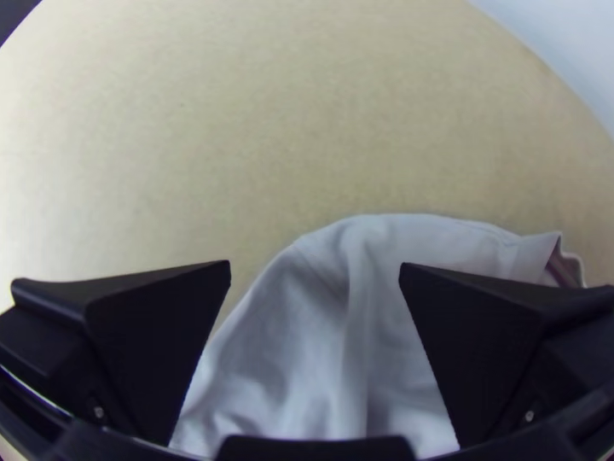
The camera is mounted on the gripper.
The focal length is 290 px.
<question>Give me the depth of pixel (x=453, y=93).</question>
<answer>about 16.6 cm</answer>
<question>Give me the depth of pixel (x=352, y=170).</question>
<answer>about 15.4 cm</answer>
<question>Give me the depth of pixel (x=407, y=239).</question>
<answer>about 14.6 cm</answer>
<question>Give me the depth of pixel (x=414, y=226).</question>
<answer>about 14.7 cm</answer>
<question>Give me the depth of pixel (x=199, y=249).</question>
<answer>about 14.5 cm</answer>
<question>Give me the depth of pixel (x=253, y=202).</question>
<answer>about 15.0 cm</answer>
